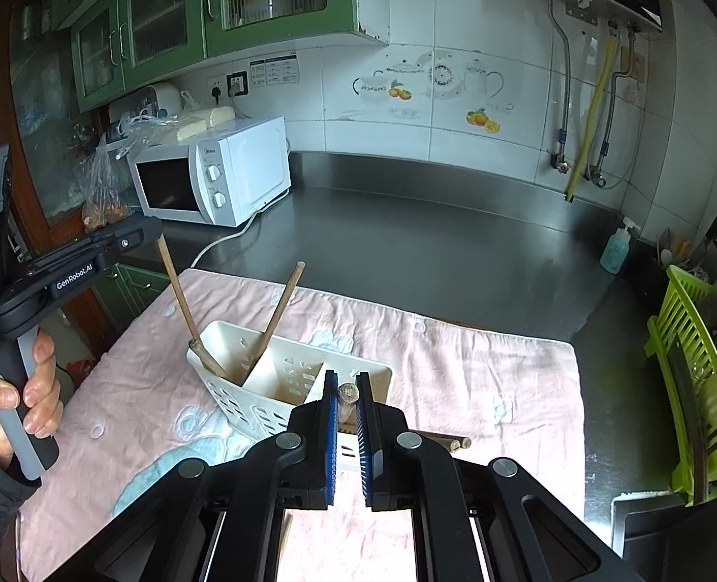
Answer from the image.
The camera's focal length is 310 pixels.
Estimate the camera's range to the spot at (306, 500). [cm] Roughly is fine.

6 cm

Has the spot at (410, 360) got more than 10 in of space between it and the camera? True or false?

True

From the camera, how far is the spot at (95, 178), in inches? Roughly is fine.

32 in

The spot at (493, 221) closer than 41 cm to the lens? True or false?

False

